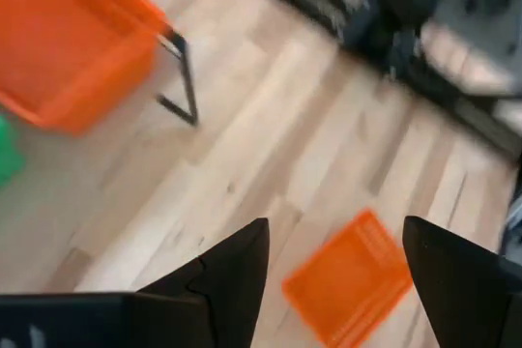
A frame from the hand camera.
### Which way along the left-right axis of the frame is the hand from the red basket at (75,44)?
right

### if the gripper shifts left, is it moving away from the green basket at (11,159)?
no

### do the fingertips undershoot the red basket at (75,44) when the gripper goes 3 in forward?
yes

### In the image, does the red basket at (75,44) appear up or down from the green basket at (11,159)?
up

